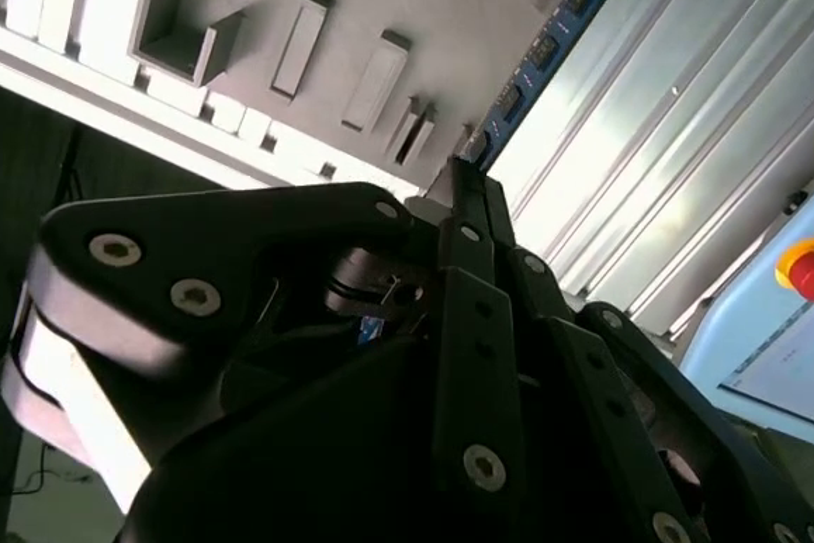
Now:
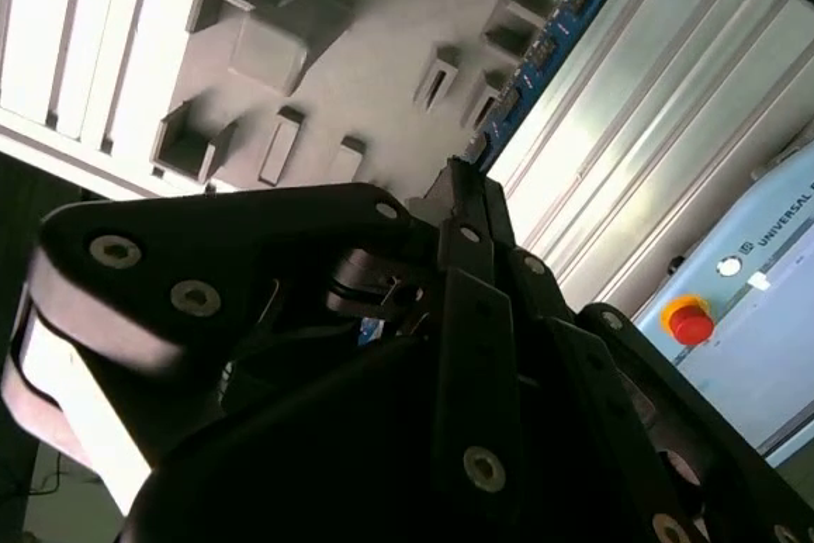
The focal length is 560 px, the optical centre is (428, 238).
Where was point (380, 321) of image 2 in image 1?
moved
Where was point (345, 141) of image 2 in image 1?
[385, 35]
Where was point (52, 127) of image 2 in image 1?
[1, 23]
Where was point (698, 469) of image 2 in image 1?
on the gripper
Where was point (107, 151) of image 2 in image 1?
[74, 56]
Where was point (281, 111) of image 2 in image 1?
out of view
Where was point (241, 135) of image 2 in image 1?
[249, 29]
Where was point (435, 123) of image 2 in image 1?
[502, 12]
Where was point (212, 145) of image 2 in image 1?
[212, 30]
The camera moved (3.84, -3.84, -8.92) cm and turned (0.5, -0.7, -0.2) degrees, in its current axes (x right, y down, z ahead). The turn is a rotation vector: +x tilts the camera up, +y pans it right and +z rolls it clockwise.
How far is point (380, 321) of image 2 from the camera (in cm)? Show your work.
In image 1: it moved, so can't triangulate
Depth by eye ~ 11.8 cm
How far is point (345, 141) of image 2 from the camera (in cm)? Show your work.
In image 1: (385, 35)
Lens distortion: small
Without the rotation = (385, 35) rotated by (-0.5, 0.7, 0.2) degrees = (393, 41)
Disparity in y = 41 - 141 = -100 px
Pixels from centre = 41 - 238 = -197 px
Depth = (focal length * move down - pixels from centre * move ahead) / disparity = (560 * (-3.84) - (-197) * (-8.92)) / (-100) = (-2150.4 - 1757.24) / (-100) = -3907.64 / (-100) = 39.1 cm
